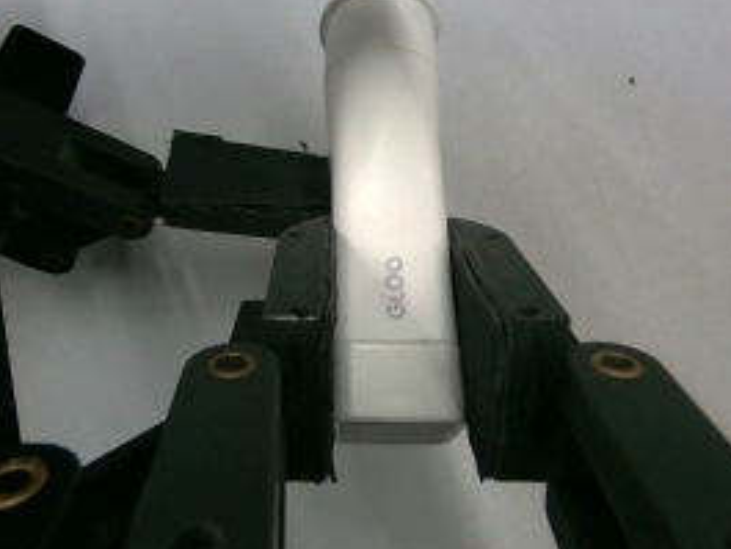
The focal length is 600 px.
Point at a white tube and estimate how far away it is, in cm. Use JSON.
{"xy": [387, 216], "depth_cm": 8.4}
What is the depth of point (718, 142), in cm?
17.0
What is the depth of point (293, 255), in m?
0.08
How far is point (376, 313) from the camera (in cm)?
7.9
